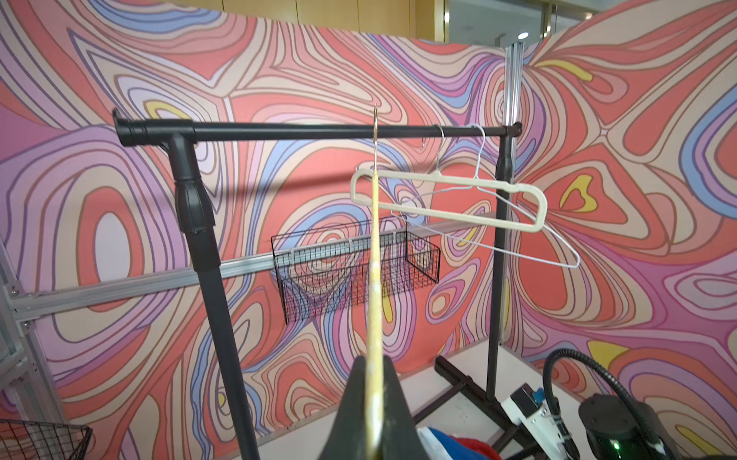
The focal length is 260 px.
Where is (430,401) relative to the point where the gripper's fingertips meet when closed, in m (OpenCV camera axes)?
(0.174, 0.427, 0.654)

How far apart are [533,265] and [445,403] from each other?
49.7 cm

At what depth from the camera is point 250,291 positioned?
0.634 meters

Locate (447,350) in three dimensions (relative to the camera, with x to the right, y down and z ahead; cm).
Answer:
(28.4, 42.3, 94.2)

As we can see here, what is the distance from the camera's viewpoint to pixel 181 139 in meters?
0.253

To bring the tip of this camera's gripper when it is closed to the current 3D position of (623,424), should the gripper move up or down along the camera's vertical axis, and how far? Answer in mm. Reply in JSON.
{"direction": "down", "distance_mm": 155}

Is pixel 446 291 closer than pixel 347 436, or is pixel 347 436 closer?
pixel 347 436

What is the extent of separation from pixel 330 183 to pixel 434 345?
0.646 m

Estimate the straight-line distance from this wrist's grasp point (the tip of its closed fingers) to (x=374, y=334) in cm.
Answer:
1.4

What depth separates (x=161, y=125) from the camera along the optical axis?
9.58 inches

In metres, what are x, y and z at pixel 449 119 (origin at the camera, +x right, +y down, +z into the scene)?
(0.243, -0.310, 0.792)

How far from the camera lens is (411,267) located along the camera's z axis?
82.6cm

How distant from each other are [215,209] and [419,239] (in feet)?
1.834

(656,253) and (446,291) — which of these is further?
(446,291)

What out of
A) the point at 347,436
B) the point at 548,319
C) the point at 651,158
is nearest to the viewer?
the point at 347,436

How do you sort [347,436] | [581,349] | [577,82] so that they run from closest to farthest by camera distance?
[347,436] < [577,82] < [581,349]

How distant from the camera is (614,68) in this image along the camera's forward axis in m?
0.608

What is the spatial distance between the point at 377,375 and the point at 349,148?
25.61 inches

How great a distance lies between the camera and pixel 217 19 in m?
0.523

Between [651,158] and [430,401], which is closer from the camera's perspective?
[651,158]

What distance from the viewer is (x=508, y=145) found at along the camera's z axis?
57.2cm

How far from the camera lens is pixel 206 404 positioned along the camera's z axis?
0.625 m

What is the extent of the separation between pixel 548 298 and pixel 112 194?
1.147m

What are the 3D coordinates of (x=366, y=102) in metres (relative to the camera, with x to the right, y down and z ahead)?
(-0.009, -0.309, 0.685)

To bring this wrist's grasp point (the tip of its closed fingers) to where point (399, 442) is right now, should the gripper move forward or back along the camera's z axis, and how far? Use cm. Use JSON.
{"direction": "back", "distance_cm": 3.7}

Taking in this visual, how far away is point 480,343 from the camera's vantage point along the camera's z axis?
97.0 centimetres

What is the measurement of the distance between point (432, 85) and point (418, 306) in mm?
647
